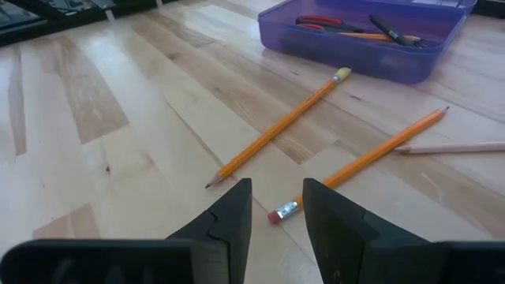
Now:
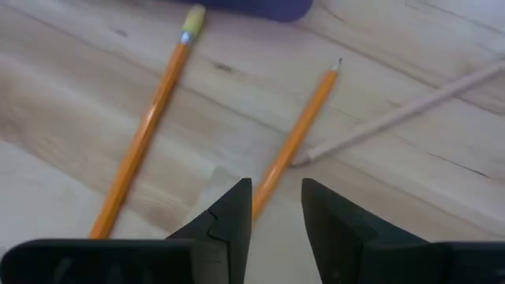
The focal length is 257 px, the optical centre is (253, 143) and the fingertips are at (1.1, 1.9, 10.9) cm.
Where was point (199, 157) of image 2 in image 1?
[326, 133]
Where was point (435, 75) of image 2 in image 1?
out of view
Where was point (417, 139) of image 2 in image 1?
out of view
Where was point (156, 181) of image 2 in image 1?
[295, 137]
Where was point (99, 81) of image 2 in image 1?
[277, 90]
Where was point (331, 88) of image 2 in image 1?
[437, 120]
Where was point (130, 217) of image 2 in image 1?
[274, 147]
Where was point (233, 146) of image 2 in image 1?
[351, 133]
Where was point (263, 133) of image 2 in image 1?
[374, 131]
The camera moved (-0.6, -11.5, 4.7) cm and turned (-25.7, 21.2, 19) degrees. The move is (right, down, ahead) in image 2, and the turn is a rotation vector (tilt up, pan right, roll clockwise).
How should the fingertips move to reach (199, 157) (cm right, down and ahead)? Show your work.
In image 1: (326, 133)
Lens distortion: small
Without the rotation = (326, 133) rotated by (25.7, -21.2, -19) degrees = (203, 0)
Disparity in y = 0 - 157 = -157 px
Pixels from centre = 0 - 143 = -143 px
Depth = (focal length × move down - pixels from centre × move ahead) / disparity = (257 × (-11.5) - (-143) × 4.7) / (-157) = (-2955.5 - (-672.1)) / (-157) = -2283.4 / (-157) = 14.5 cm
Right of the camera = (x - centre x) × depth / focal length = (199 - 253) × 14.5 / 257 = -3.0 cm
Down from the camera = (y - centre y) × depth / focal length = (157 - 143) × 14.5 / 257 = 0.8 cm
Offset = (right, down, depth) - fingertips = (-3.0, 0.8, 14.5) - (1.1, 1.9, 10.9) = (-4.1, -1.1, 3.6) cm
Is that point where the fingertips would close? no
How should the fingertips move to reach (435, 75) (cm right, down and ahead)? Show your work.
In image 1: out of view, so can't triangulate
Depth by eye ≈ 16.9 cm
Right of the camera ≈ 12.2 cm
Down from the camera ≈ -4.6 cm
Offset = (right, down, depth) - fingertips = (12.2, -4.6, 16.9) - (1.1, 1.9, 10.9) = (11.1, -6.5, 6.0) cm
Is that point where the fingertips would close? no
